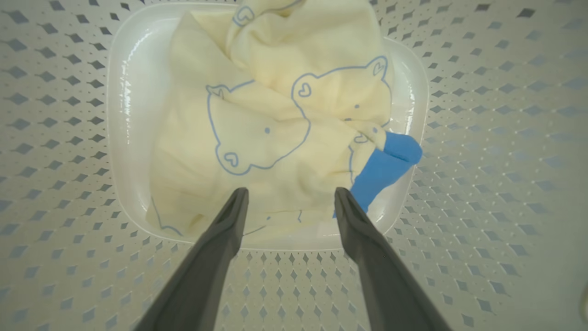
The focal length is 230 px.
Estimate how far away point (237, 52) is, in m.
0.121
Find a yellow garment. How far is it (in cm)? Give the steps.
Pixel: (278, 102)
Edges: (164, 119), (389, 119)
Size in pixels = 389 − 164 = 225 px
Real size ≈ 13.3 cm
Depth = focal length × real size ÷ size in pixels = 230 × 13.3 ÷ 225 = 13.6 cm
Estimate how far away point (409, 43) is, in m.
0.143
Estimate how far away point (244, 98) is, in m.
0.126
